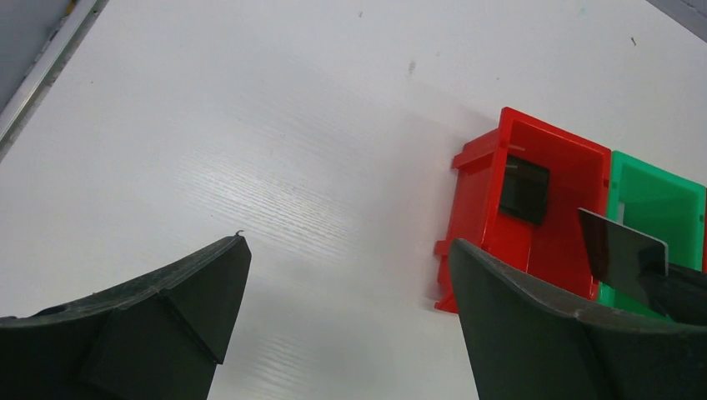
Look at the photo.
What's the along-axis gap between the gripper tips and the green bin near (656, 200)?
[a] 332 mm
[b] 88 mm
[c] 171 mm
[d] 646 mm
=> c
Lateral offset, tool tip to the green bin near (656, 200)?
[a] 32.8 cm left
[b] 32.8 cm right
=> b
